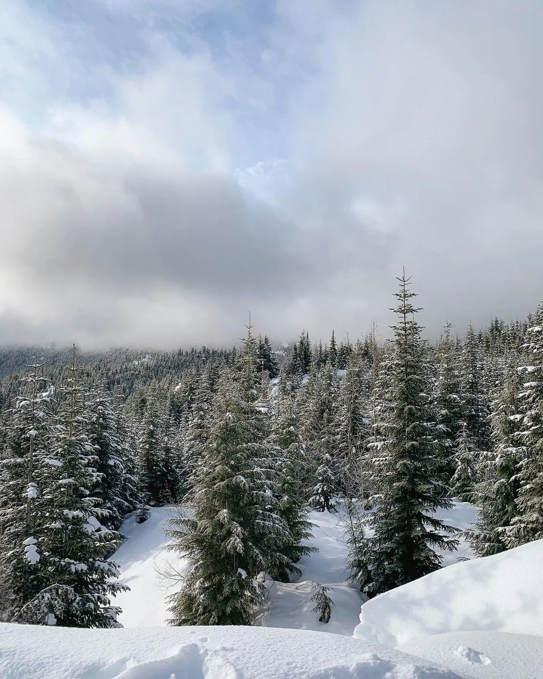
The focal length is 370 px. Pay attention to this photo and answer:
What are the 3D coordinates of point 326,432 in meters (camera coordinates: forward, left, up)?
(30.36, -4.50, -7.59)

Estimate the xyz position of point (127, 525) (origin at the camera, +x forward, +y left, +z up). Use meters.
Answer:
(30.34, 11.74, -15.19)

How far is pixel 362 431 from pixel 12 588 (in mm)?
15684

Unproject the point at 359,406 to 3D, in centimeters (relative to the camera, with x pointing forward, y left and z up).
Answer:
(3578, -846, -642)

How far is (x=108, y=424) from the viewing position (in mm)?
27266

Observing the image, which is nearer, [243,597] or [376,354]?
[243,597]

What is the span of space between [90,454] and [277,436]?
10.1 meters

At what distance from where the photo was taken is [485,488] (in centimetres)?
1783

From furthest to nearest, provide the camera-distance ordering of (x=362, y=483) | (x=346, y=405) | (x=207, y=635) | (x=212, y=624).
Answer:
(x=346, y=405) > (x=362, y=483) > (x=212, y=624) > (x=207, y=635)

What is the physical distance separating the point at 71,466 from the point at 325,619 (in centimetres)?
1070

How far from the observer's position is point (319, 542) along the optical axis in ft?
78.8

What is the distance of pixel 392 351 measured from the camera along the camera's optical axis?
16047mm

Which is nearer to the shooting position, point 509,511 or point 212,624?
point 212,624

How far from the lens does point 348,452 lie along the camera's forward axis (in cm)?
2123

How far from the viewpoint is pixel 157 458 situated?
117ft

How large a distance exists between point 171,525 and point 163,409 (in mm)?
42400

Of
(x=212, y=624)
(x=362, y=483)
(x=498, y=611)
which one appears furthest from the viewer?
(x=362, y=483)

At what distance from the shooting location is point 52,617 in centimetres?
1119

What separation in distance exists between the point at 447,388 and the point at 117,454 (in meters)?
28.2

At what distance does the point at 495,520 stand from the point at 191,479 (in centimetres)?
1456

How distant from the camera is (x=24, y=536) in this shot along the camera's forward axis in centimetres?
1288

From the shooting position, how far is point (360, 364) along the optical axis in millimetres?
49688

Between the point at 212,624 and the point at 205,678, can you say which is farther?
the point at 212,624
